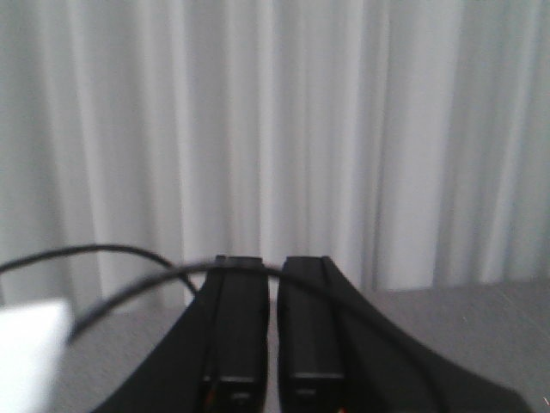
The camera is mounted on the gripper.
In the real scene, the point at (375, 298) and the point at (173, 124) are separated by 17.4 inches, point to point.
The point at (138, 196) lies at roughly 26.6 inches from the camera.
The direct distance between the point at (318, 113) and the point at (138, 196) works out to 12.4 inches.
The point at (173, 124) sits 25.4 inches from the camera.
